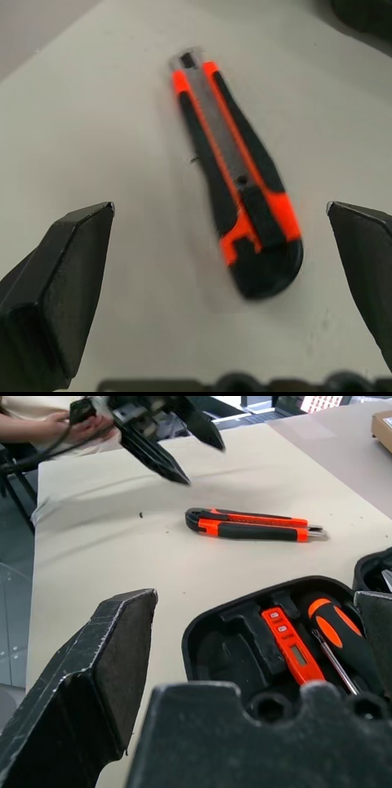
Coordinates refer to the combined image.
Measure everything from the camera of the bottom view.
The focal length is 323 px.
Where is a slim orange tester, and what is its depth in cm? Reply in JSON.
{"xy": [292, 645], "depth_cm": 23.0}
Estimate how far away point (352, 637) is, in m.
0.229
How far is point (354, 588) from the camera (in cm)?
26.3
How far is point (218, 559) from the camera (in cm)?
33.3
